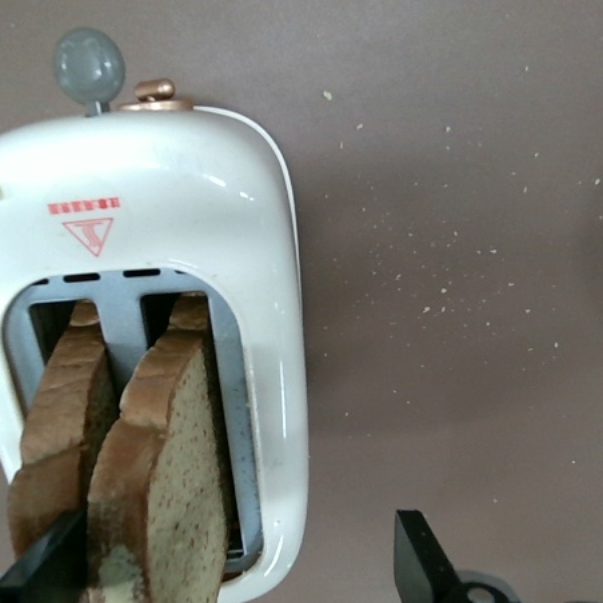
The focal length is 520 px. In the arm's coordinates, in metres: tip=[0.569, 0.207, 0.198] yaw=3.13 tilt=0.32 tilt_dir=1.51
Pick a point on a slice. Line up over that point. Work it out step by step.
Slice: pixel (158, 519)
Going straight down, the gripper lands at: (252, 437)
Error right in the image ≈ -0.023 m
Error up in the image ≈ 0.013 m, ignoring height (the point only appears below the landing spot because of the viewpoint)
Image right, in the arm's axes = (cos(yaw), sin(yaw)) = (cos(3.13), sin(3.13)) = (-1.000, 0.012)
Image up, in the arm's axes = (-sin(yaw), cos(yaw)) = (-0.012, -1.000)
Move = error right × image right + error up × image up = -0.023 × (-1.000, 0.012) + 0.013 × (-0.012, -1.000) = (0.023, -0.013) m
Target = tip + move = (0.569, 0.207) + (0.023, -0.013) = (0.592, 0.194) m
Length of the move = √(0.023² + (-0.013)²) = 0.026 m
Lined up before the move (within 0.02 m)? 0.026 ≥ 0.02, so no
